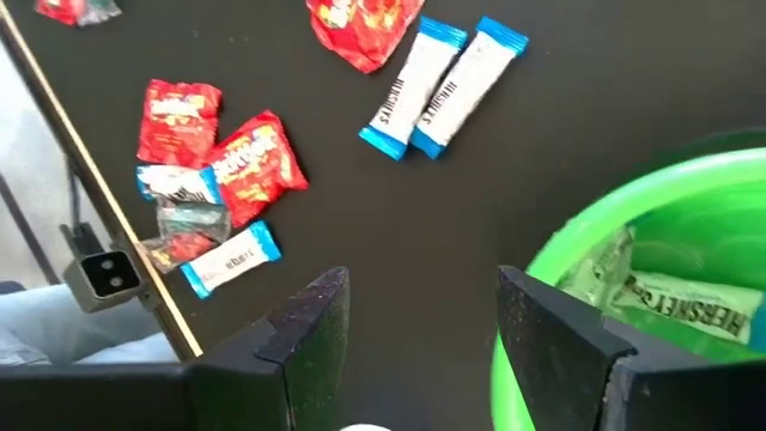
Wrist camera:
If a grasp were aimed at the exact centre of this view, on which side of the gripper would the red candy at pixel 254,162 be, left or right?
left
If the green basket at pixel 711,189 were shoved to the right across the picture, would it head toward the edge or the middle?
the edge
